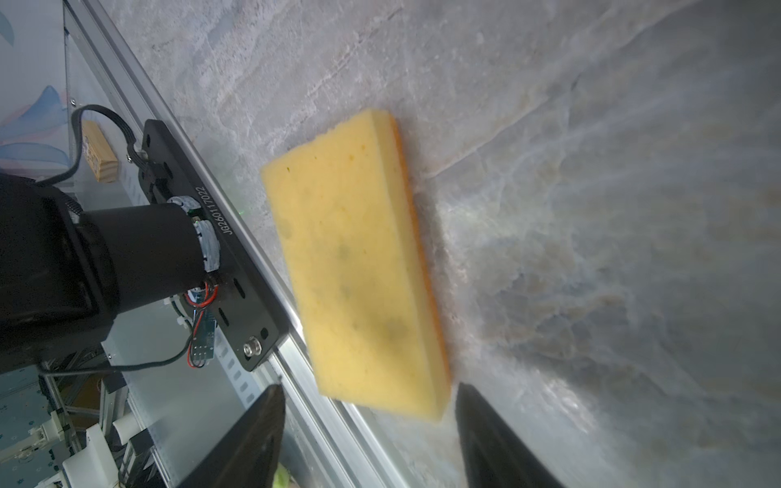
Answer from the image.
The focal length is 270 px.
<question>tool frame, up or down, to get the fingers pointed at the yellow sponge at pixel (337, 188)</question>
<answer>up</answer>
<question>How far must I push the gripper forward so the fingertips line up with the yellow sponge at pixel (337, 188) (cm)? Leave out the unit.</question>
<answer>4.8</answer>
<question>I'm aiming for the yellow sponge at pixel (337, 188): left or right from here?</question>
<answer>left</answer>
